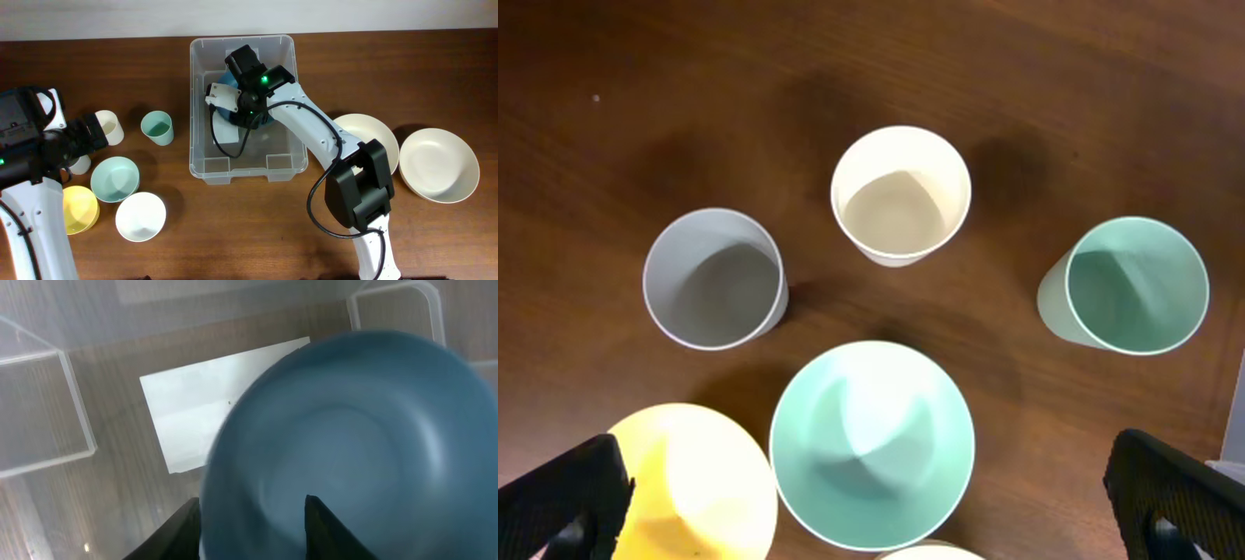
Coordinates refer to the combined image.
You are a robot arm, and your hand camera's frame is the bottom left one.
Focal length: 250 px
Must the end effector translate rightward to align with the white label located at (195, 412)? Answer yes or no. no
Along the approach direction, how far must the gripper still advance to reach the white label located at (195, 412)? 0.095m
